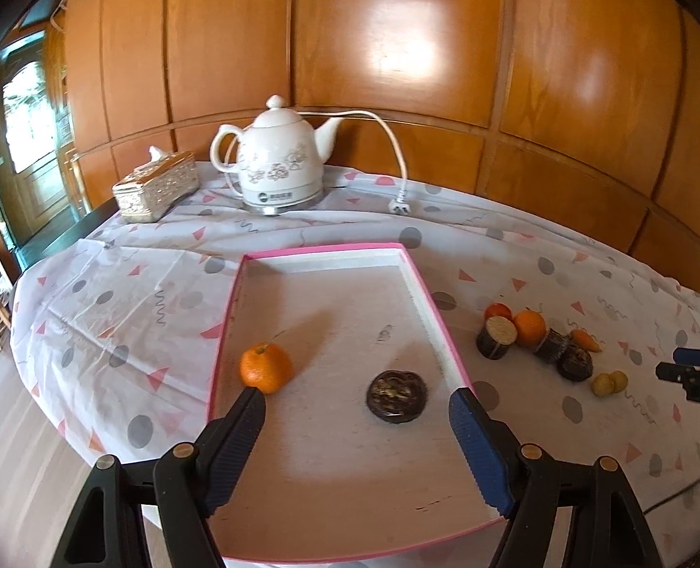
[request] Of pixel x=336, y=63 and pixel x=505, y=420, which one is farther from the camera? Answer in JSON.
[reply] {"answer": "pixel x=336, y=63"}
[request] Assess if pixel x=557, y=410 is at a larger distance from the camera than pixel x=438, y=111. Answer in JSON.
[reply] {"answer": false}
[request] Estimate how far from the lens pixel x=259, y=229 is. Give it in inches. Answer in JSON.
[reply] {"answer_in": 16.5}
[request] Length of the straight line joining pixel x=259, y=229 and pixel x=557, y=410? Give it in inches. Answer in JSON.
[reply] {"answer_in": 17.3}
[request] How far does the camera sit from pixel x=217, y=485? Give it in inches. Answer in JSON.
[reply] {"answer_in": 2.3}
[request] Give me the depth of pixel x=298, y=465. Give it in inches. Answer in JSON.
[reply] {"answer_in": 6.8}
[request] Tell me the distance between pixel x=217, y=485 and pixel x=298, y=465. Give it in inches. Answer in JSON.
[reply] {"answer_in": 5.3}
